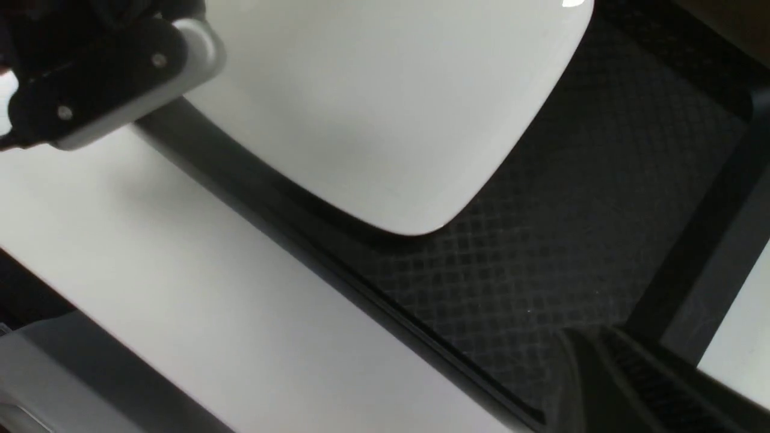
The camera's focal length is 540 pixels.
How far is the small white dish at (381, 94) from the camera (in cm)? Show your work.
Actual size: about 20.9 cm
Edge pixels: (209, 117), (533, 117)
Size in the image = 533 - 209 = 324 px
Depth = focal length * actual size / size in the image = 540 * 20.9 / 324 = 34.8 cm
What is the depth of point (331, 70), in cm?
37.0
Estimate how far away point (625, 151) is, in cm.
38.2
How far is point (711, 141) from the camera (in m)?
0.390
